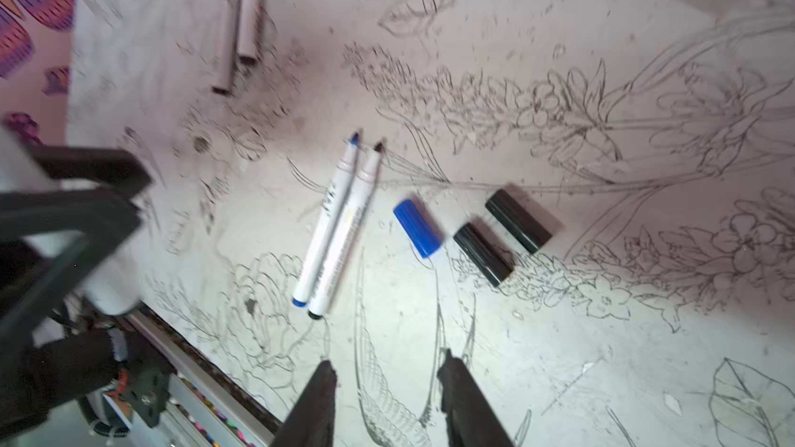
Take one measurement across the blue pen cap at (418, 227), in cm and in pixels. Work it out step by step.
Real size ≈ 3.4 cm
Edges: (401, 202), (434, 252)
Apparent size = √((434 - 401)² + (252 - 202)²) = 60 px
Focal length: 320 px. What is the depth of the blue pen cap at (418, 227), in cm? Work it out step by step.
Depth = focal length × real size / apparent size = 320 × 3.4 / 60 = 18.1 cm
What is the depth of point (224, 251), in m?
0.292
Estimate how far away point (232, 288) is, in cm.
28.7
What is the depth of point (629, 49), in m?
0.149
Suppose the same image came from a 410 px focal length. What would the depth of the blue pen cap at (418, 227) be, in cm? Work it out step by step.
Depth = focal length × real size / apparent size = 410 × 3.4 / 60 = 23.2 cm
